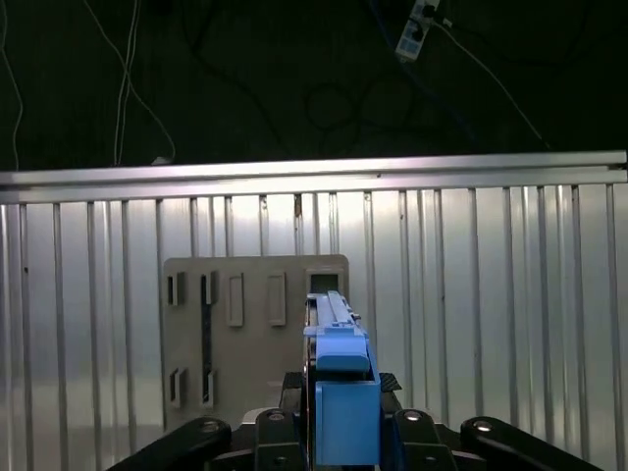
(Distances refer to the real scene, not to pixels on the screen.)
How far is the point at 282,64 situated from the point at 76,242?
1.022m

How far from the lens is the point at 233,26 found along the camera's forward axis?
127.3cm

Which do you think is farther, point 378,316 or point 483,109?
point 483,109

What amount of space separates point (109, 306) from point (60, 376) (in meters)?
0.099

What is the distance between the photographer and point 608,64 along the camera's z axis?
49.87 inches

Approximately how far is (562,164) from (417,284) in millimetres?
217

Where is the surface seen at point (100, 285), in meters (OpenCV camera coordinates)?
(-0.243, 0.052, 0.446)

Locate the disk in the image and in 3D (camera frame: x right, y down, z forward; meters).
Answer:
[339,377], at (0.009, 0.046, 0.130)

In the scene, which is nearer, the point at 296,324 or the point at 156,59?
the point at 296,324

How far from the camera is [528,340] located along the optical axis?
44.5cm

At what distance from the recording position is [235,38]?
127.4 centimetres

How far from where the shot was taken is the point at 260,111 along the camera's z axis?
1273mm

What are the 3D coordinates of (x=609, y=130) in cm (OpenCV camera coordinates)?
(97.5, -35.6, 125.9)

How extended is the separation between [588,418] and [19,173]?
70.9 cm

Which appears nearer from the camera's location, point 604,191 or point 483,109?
point 604,191

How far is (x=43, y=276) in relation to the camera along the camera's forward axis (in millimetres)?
446

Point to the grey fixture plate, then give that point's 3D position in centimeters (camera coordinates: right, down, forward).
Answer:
[246,325], at (-7.3, 9.6, 43.6)

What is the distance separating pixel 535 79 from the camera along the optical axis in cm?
126.4

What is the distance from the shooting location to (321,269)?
41.6 cm
